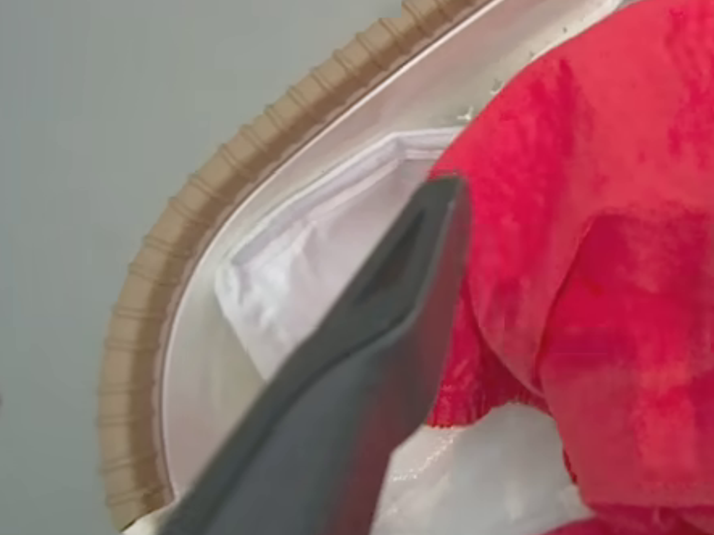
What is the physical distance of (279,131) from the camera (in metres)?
0.192

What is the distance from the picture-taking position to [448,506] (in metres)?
0.257

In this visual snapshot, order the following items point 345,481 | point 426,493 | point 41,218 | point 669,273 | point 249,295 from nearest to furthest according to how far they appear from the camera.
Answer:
point 345,481 → point 669,273 → point 249,295 → point 426,493 → point 41,218

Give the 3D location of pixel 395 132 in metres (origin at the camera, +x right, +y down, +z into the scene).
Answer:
(0.010, -0.036, 0.212)

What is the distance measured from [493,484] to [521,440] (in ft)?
0.051

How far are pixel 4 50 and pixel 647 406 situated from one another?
1.090 ft

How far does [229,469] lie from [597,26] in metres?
0.160

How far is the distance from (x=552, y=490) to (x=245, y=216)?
0.127 metres

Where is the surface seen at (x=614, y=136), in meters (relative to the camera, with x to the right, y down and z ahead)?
(0.061, -0.031, 0.181)

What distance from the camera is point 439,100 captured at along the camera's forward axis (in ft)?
0.692

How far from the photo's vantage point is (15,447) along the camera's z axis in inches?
14.67

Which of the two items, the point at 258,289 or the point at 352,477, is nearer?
the point at 352,477

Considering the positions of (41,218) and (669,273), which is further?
(41,218)

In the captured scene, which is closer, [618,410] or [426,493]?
[618,410]

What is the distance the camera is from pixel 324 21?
1.166 ft

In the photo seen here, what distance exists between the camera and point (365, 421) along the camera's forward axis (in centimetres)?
7.9

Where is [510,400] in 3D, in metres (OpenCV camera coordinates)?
(0.048, 0.042, 0.250)

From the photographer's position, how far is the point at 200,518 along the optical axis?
7.1 centimetres

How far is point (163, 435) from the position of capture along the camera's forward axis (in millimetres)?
196

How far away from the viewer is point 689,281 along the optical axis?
17.7cm

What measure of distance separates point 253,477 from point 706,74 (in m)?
0.159

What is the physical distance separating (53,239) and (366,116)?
0.708ft

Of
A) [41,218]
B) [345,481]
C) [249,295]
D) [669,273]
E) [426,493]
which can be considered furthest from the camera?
[41,218]
